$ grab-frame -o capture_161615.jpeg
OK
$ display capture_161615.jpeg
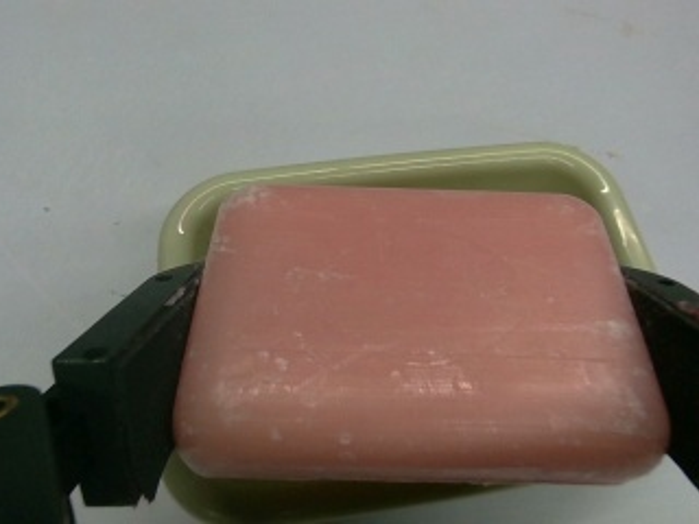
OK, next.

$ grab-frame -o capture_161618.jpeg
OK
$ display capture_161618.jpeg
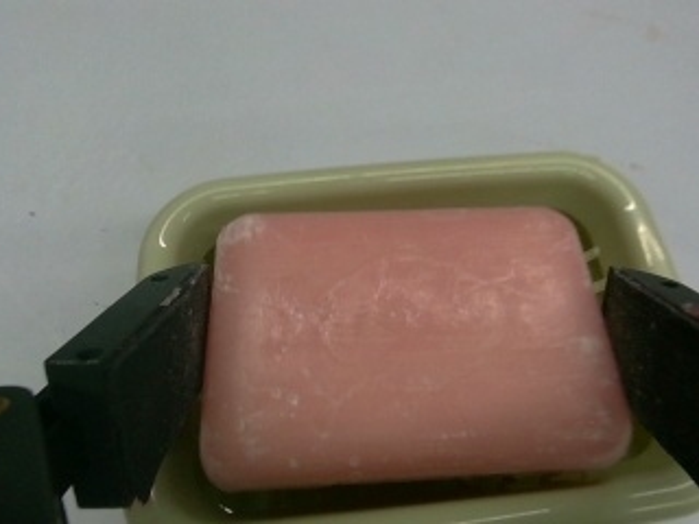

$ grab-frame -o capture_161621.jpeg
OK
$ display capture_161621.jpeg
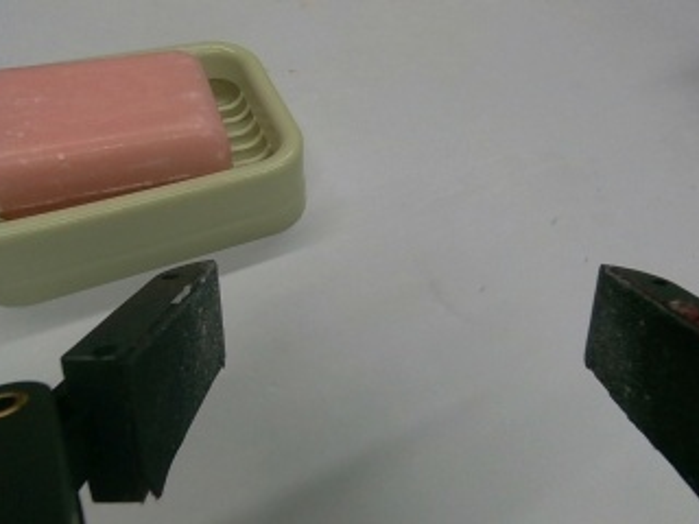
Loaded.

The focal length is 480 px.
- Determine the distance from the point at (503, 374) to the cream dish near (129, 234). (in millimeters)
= 136
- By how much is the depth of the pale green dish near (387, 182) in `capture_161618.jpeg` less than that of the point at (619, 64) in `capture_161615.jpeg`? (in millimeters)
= 72
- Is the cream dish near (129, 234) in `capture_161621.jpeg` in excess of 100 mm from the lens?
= Yes.
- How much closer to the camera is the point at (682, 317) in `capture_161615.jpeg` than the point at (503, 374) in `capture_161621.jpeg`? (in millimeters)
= 93
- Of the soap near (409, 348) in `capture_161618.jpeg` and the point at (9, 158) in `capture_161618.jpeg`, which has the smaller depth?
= soap near (409, 348) in `capture_161618.jpeg`
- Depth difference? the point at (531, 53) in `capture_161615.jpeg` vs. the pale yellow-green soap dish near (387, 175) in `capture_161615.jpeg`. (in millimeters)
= 63
